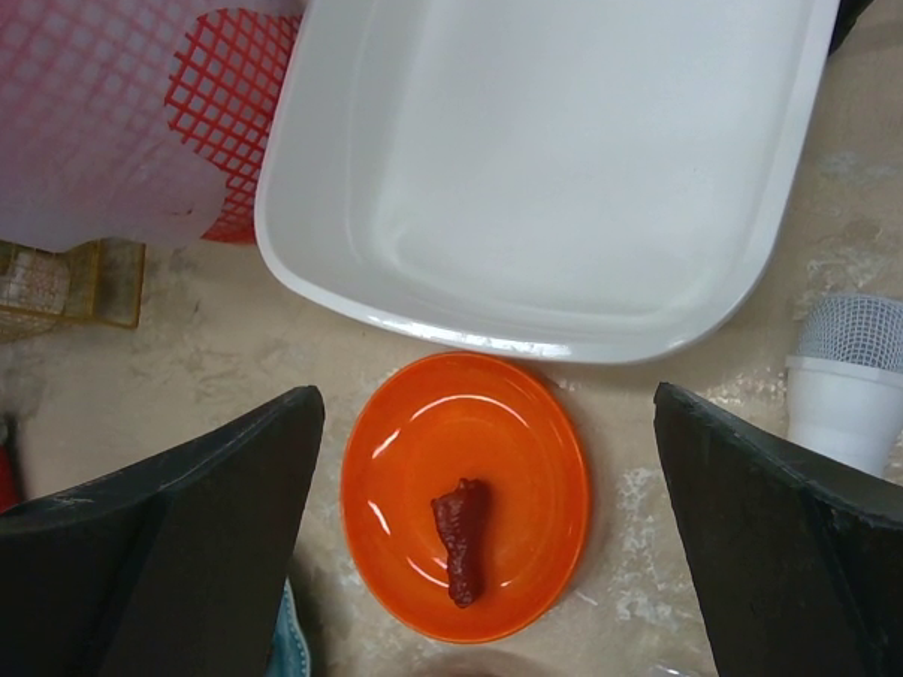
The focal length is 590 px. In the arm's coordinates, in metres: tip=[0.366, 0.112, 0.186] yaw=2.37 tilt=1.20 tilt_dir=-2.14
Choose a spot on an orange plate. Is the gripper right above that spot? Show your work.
Orange plate: at (456, 416)
Going straight down, the gripper lands at: (640, 443)
Error right in the image ≈ -0.099 m
Error up in the image ≈ 0.018 m
Image right, in the arm's axes = (cos(yaw), sin(yaw)) = (cos(2.37), sin(2.37)) = (-0.717, 0.697)
Image up, in the arm's axes = (-sin(yaw), cos(yaw)) = (-0.697, -0.717)
Move = error right × image right + error up × image up = -0.099 × (-0.717, 0.697) + 0.018 × (-0.697, -0.717) = (0.058, -0.082) m
Goal = tip + move = (0.366, 0.112) + (0.058, -0.082) = (0.424, 0.030) m
Distance to move = √(0.058² + (-0.082)²) = 0.100 m
Lined up (within 0.02 m)? 0.100 ≥ 0.02, so no
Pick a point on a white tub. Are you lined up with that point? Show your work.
White tub: at (532, 157)
Going straight down, the gripper lands at: (640, 443)
Error right in the image ≈ -0.049 m
Error up in the image ≈ 0.167 m
Image right, in the arm's axes = (cos(yaw), sin(yaw)) = (cos(2.37), sin(2.37)) = (-0.717, 0.697)
Image up, in the arm's axes = (-sin(yaw), cos(yaw)) = (-0.697, -0.717)
Move = error right × image right + error up × image up = -0.049 × (-0.717, 0.697) + 0.167 × (-0.697, -0.717) = (-0.081, -0.154) m
Goal = tip + move = (0.366, 0.112) + (-0.081, -0.154) = (0.285, -0.042) m
Distance to move = √((-0.081)² + (-0.154)²) = 0.174 m
Lined up (within 0.02 m)? 0.174 ≥ 0.02, so no
